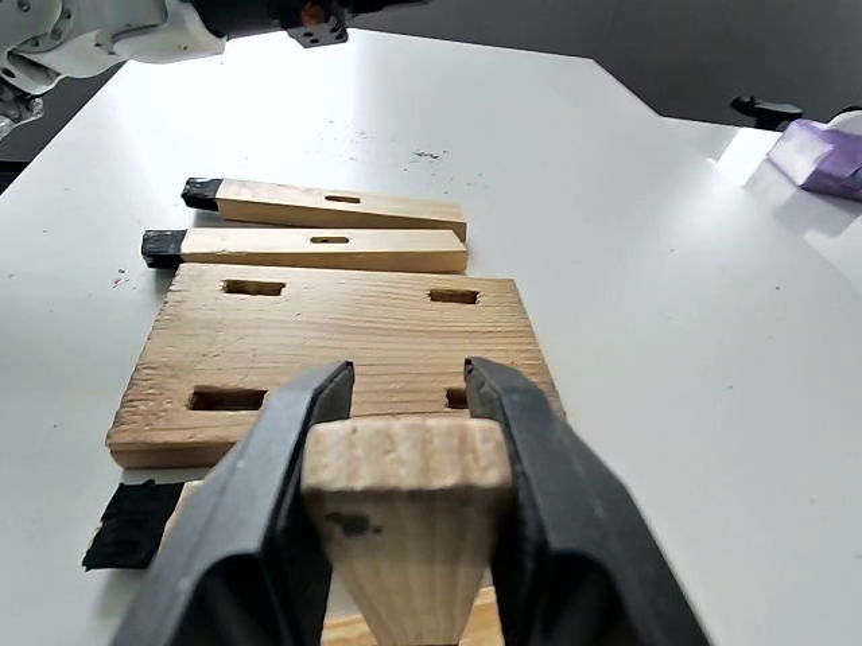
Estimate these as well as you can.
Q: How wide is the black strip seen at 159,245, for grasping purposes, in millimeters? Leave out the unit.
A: 26
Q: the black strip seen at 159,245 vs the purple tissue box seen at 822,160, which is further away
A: purple tissue box
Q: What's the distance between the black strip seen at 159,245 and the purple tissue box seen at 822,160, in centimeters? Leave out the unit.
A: 77.2
